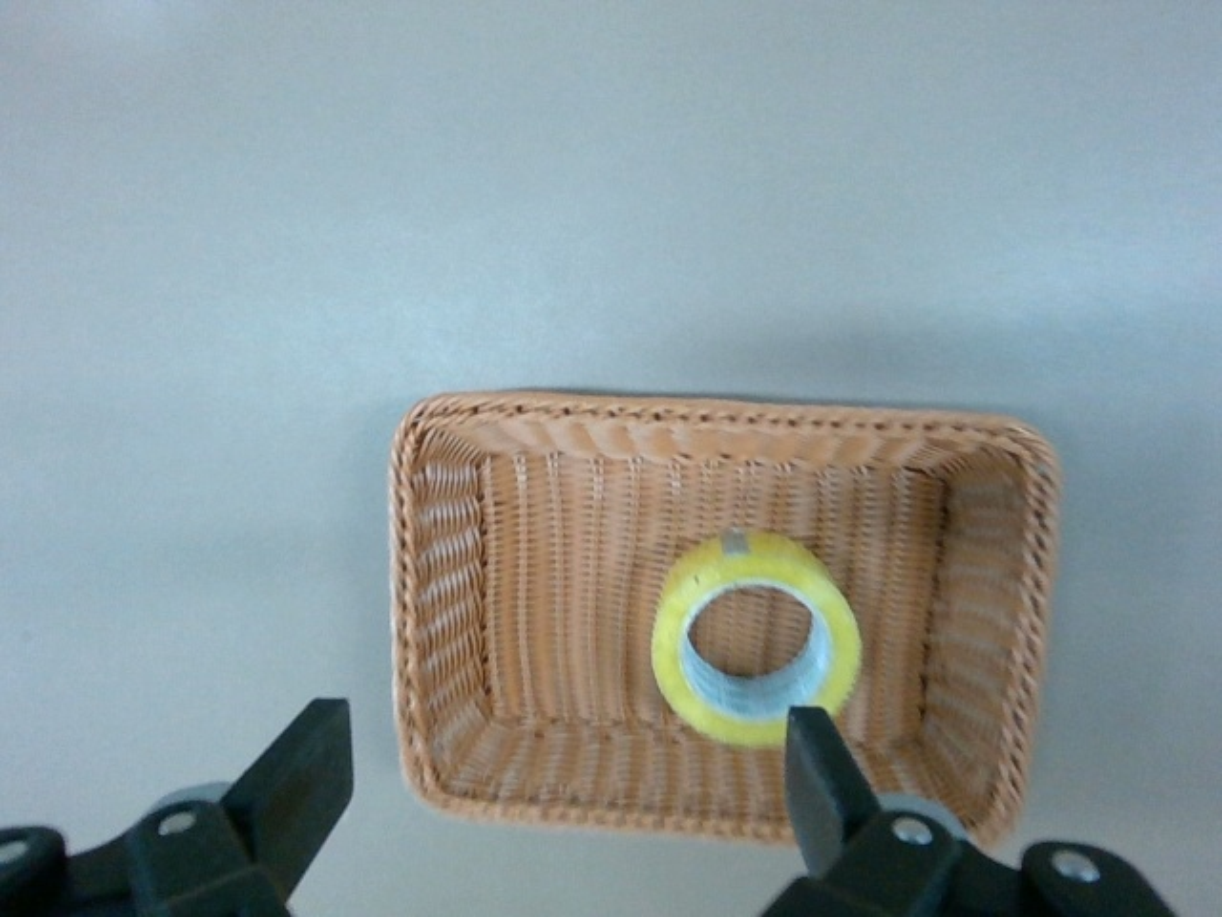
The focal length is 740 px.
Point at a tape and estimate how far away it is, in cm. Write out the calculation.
Location: (732, 707)
Edge pixels: (663, 690), (835, 588)
Size in the image = √((835 - 663)² + (690 - 588)²) = 200 px
Physical size ≈ 11.0 cm
Distance = focal length × physical size / size in the image = 740 × 11.0 / 200 = 40.7 cm
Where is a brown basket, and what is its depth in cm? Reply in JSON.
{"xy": [545, 511], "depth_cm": 45.0}
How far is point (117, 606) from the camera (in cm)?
48.7
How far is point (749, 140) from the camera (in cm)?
41.4
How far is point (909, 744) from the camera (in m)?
0.453
